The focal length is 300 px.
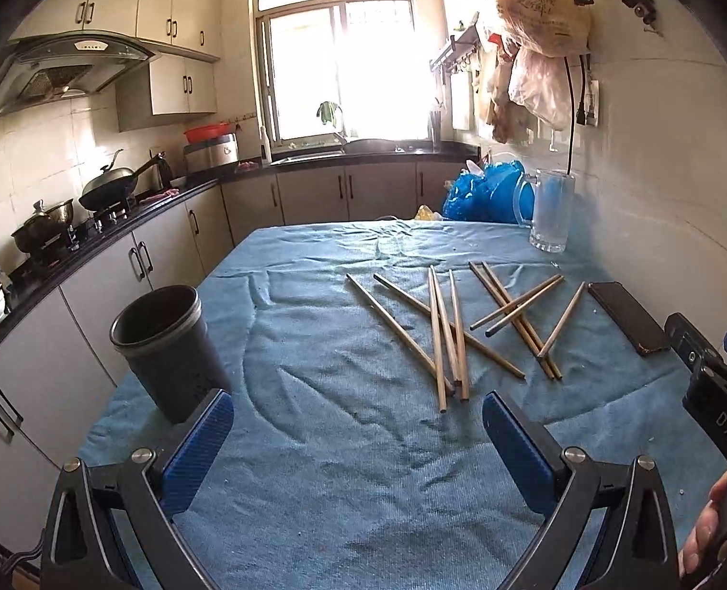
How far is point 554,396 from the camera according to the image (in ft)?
0.705

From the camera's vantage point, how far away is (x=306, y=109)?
1.806 m

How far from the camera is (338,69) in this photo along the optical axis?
162.8 centimetres

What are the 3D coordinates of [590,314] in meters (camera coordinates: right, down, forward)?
(0.309, 0.023, 0.312)

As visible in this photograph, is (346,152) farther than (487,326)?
Yes

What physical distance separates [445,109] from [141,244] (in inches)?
71.57

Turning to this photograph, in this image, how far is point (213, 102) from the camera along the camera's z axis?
160.2cm

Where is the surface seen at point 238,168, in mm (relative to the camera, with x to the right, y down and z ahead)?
(-752, -778, 1557)

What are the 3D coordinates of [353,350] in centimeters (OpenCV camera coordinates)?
(-1.0, 5.5, 29.0)

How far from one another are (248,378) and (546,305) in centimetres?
36.8

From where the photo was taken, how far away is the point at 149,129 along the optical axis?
1.307m

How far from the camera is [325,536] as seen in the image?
0.443ft

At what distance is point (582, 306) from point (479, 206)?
0.527m

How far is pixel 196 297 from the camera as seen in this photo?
0.196 metres

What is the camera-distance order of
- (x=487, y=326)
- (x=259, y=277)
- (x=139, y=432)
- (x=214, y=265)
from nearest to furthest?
1. (x=139, y=432)
2. (x=487, y=326)
3. (x=259, y=277)
4. (x=214, y=265)

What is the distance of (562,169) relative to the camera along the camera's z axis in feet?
2.086

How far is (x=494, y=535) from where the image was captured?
124 millimetres

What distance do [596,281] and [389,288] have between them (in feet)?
1.171

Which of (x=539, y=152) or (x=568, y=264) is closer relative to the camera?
(x=568, y=264)

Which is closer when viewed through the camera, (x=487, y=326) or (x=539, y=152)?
(x=487, y=326)

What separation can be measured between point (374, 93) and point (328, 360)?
205.1cm

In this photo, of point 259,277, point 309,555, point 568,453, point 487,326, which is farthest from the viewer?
point 259,277

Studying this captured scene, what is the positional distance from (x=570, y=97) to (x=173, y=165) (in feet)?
7.189
